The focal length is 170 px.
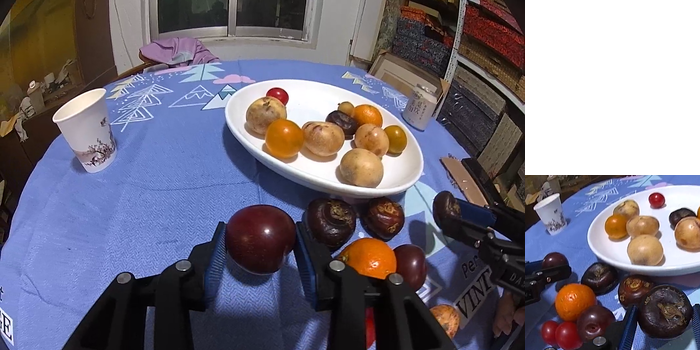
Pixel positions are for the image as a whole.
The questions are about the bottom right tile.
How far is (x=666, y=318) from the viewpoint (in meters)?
0.102

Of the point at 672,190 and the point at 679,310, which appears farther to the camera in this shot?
the point at 672,190

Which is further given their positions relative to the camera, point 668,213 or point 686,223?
point 668,213

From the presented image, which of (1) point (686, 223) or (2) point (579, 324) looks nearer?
(2) point (579, 324)

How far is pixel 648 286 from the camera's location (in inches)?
6.68

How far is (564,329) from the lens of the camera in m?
0.155

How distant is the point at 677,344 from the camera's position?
0.132 metres

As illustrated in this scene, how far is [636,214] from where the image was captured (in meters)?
0.280

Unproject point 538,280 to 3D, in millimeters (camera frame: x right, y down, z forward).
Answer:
(-81, 18, 172)

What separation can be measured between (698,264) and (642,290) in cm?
6.0

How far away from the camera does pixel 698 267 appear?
145 millimetres

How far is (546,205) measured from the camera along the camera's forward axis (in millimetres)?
366

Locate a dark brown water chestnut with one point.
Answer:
[665,311]

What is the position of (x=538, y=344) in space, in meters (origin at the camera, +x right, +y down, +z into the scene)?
(-0.101, 0.098, 0.187)

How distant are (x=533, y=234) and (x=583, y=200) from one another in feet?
0.666

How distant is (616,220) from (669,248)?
0.091 m

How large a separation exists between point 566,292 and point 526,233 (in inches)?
16.02

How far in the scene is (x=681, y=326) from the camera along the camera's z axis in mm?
99
